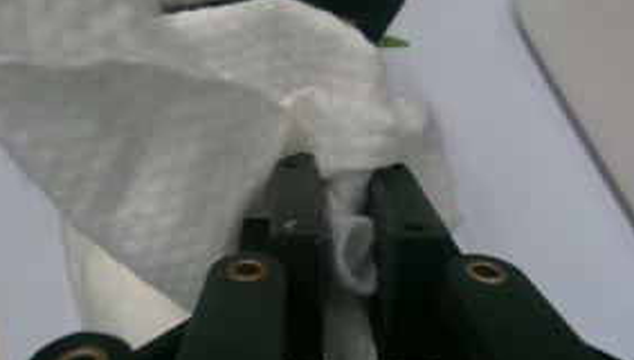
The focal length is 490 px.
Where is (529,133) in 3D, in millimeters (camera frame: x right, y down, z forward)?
(115, -25, 272)

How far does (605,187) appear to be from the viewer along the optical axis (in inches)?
10.34

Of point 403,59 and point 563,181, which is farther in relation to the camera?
point 403,59

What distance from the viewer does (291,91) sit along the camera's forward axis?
0.345 feet

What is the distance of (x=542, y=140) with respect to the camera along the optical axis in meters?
0.271

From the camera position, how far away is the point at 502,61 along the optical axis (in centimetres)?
29.0

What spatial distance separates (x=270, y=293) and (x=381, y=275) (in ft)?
0.084

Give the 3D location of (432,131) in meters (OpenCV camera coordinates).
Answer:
(0.024, -0.010, 0.104)

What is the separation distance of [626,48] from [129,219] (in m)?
0.233

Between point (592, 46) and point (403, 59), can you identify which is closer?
point (592, 46)

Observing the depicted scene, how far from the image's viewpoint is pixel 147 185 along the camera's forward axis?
0.280ft

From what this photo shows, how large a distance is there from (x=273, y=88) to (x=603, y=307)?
0.211 meters

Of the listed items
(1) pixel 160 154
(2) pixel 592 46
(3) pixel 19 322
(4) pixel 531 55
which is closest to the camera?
(1) pixel 160 154

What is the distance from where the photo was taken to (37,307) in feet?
0.702

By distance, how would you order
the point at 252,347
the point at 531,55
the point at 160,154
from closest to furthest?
the point at 252,347 → the point at 160,154 → the point at 531,55

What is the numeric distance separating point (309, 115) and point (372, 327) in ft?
0.142

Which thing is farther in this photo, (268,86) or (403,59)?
(403,59)

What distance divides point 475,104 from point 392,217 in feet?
0.710

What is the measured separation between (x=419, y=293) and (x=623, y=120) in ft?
0.699

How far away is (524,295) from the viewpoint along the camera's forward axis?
2.57 inches

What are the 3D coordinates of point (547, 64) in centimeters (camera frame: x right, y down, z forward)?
(13.0, -6.6, 28.1)

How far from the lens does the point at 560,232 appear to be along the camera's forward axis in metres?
0.251

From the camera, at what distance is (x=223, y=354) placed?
0.180ft
